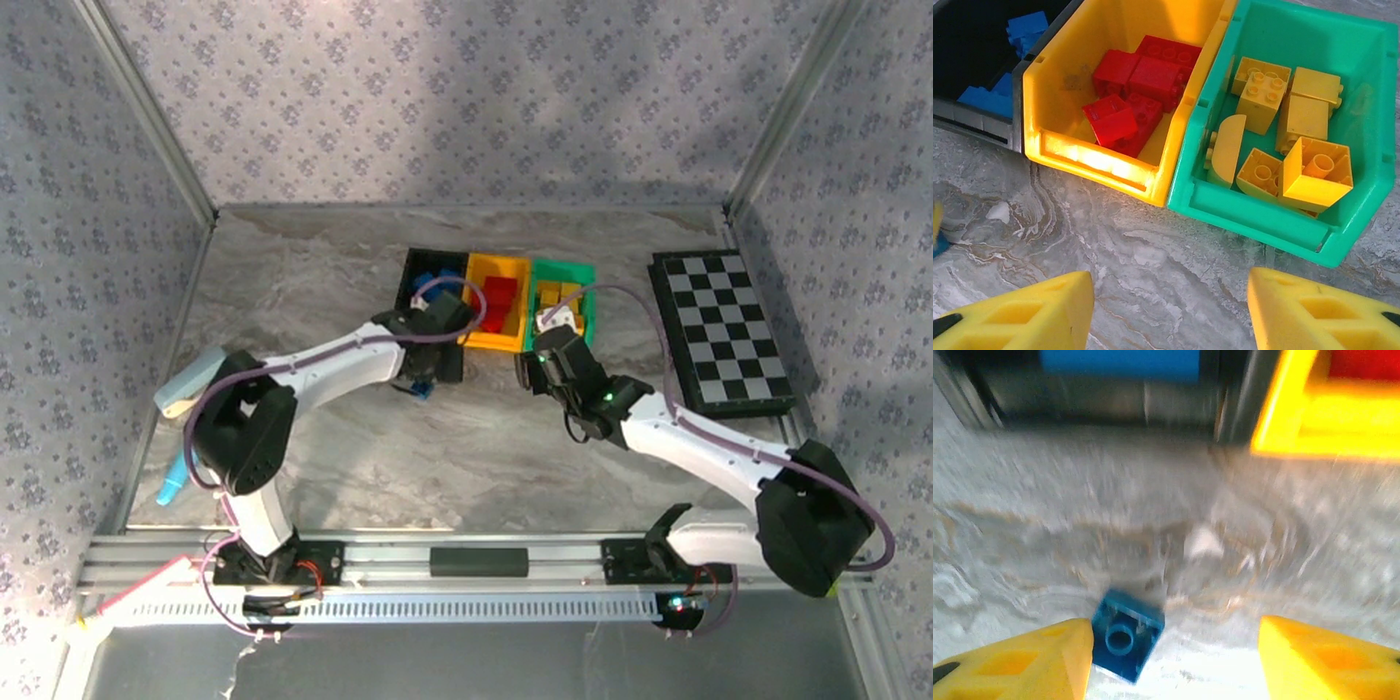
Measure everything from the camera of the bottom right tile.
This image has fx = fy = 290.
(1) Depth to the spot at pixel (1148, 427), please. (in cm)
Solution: 11.8 cm
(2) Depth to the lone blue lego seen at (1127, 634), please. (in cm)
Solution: 13.7 cm
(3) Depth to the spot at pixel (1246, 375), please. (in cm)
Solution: 9.8 cm
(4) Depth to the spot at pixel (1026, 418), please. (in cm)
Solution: 11.7 cm
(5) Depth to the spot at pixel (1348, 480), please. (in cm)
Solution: 15.4 cm
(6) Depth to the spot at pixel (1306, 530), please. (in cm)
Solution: 15.5 cm
